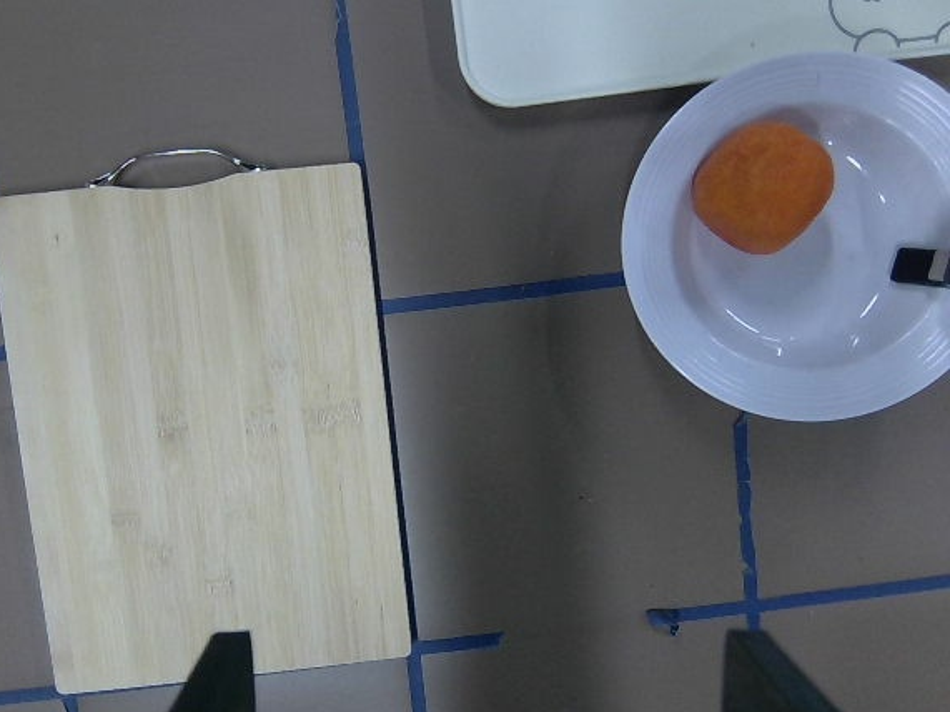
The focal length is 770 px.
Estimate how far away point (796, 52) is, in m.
0.512
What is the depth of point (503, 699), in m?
0.542
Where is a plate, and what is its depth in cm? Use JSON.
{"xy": [801, 333], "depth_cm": 52.0}
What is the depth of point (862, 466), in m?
0.535
